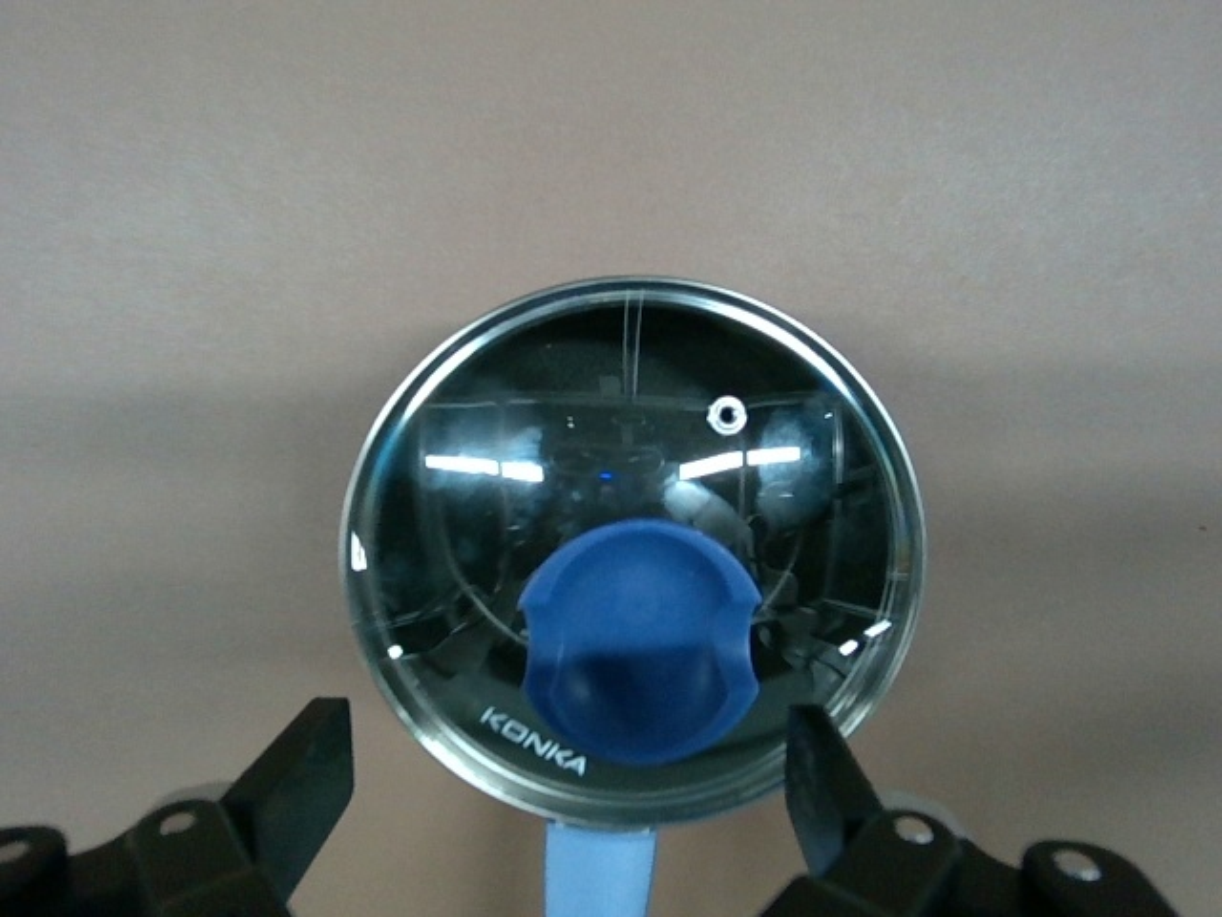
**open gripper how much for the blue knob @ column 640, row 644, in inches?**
2 in.

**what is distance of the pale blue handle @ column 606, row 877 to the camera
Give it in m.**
0.24 m.

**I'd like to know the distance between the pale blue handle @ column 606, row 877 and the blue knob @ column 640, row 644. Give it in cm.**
11 cm.

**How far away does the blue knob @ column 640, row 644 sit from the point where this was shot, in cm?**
18 cm.

